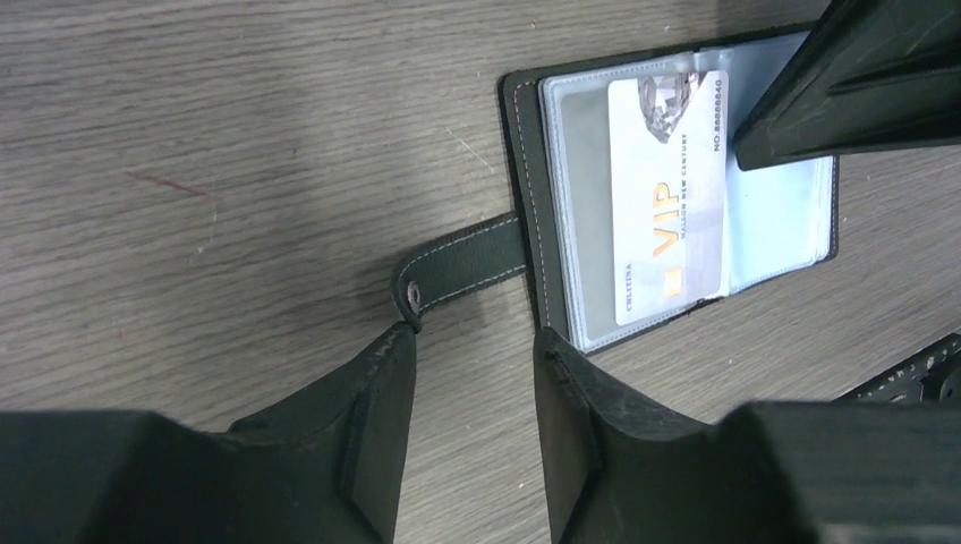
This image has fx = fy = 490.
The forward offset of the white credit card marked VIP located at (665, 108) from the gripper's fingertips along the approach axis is 69 mm.
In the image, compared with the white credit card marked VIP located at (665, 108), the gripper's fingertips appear lower.
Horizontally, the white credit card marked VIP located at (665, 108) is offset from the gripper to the right.
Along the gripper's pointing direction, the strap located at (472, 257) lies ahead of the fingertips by 23 mm.
